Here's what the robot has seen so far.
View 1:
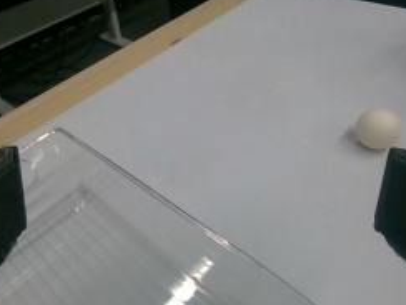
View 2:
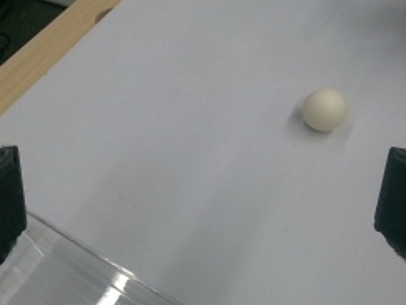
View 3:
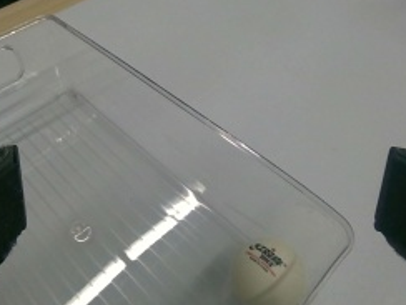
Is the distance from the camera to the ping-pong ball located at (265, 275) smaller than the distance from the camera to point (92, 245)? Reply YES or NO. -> YES
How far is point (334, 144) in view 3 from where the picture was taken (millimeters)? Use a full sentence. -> The camera is separated from point (334, 144) in view 3 by 308 mm.
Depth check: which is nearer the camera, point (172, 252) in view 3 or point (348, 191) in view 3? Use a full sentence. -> Between point (172, 252) in view 3 and point (348, 191) in view 3, the one that comes first in depth is point (172, 252) in view 3.
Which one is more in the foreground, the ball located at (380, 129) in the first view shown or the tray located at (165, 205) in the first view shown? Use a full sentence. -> Depth-wise, of the ball located at (380, 129) in the first view shown and the tray located at (165, 205) in the first view shown, the nearer is the tray.
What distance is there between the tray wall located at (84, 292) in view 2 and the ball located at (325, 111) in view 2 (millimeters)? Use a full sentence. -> The tray wall located at (84, 292) in view 2 and the ball located at (325, 111) in view 2 sit about 260 mm from each other.
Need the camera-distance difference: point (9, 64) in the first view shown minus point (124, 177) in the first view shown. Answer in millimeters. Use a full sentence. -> From the camera, point (9, 64) in the first view shown is more distant than point (124, 177) in the first view shown by 1749 mm.
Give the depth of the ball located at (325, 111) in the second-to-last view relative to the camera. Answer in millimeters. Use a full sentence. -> The distance from the camera to the ball located at (325, 111) in the second-to-last view is 338 mm.
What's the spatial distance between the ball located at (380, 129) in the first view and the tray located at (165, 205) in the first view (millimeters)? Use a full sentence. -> distance from the ball located at (380, 129) in the first view to the tray located at (165, 205) in the first view is roughly 227 mm
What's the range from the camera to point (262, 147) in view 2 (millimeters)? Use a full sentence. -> From where the picture was taken, point (262, 147) in view 2 is about 362 mm away.
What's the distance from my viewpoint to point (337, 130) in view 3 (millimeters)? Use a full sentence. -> Point (337, 130) in view 3 lies at roughly 317 mm from the camera.
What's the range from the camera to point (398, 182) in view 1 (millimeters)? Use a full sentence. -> Point (398, 182) in view 1 has a depth from the camera of 78 mm.
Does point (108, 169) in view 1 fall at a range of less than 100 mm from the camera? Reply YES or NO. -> NO
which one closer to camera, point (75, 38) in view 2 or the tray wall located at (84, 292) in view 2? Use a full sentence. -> Measured from the camera, the closer of point (75, 38) in view 2 and the tray wall located at (84, 292) in view 2 is the tray wall located at (84, 292) in view 2.
